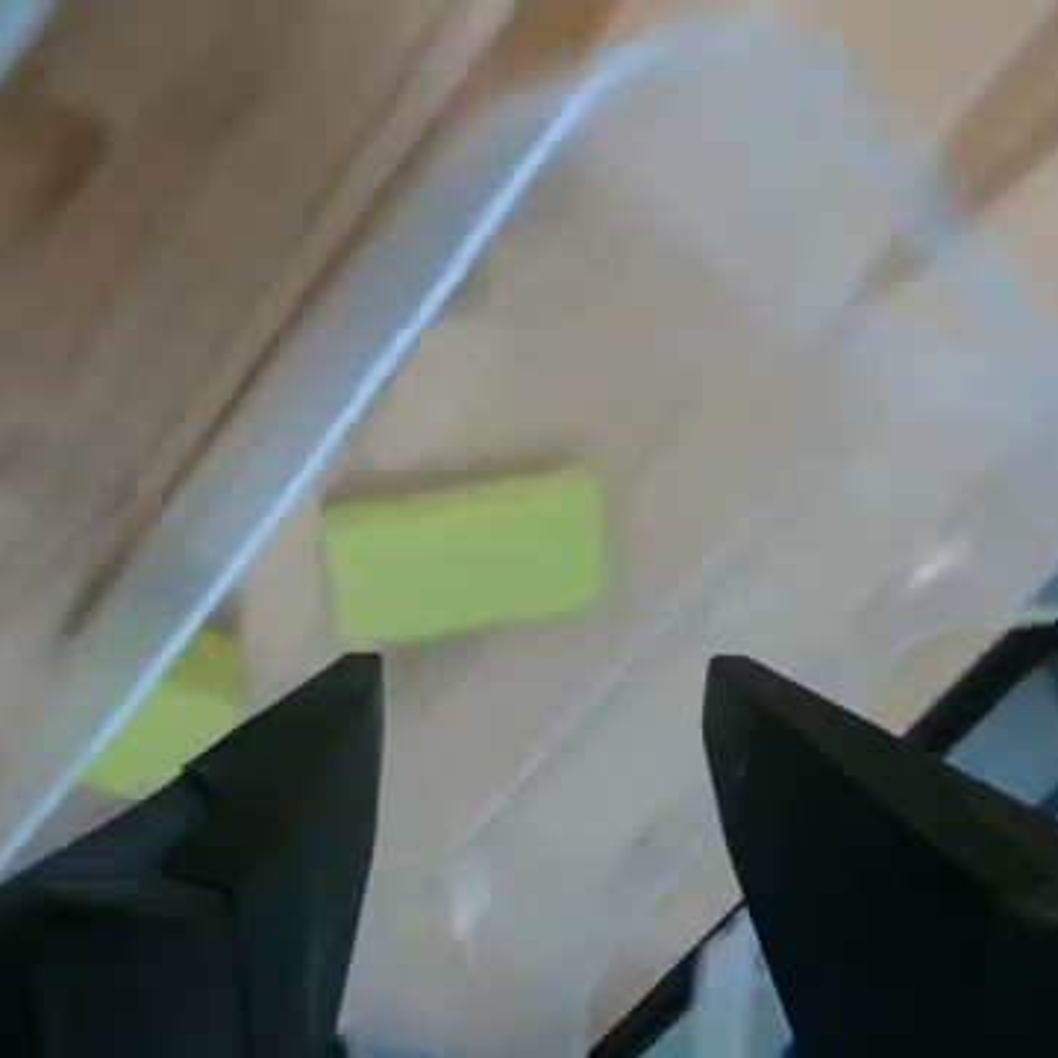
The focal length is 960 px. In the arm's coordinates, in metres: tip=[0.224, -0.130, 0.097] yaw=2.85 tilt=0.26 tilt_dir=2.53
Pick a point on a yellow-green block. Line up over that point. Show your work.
Yellow-green block: at (465, 553)
Spot straight below the gripper: (395, 420)
Gap right in the image ≈ 0.014 m
Gap up in the image ≈ -0.032 m
Image right, in the arm's axes = (cos(yaw), sin(yaw)) = (cos(2.85), sin(2.85)) = (-0.958, 0.287)
Image up, in the arm's axes = (-sin(yaw), cos(yaw)) = (-0.287, -0.958)
Move = gap right × image right + gap up × image up = 0.014 × (-0.958, 0.287) + (-0.032) × (-0.287, -0.958) = (-0.004, 0.035) m
Target = tip + move = (0.224, -0.130) + (-0.004, 0.035) = (0.220, -0.095) m
Distance to move = √((-0.004)² + 0.035²) = 0.035 m
Lined up before the move (within 0.02 m)? 0.035 ≥ 0.02, so no
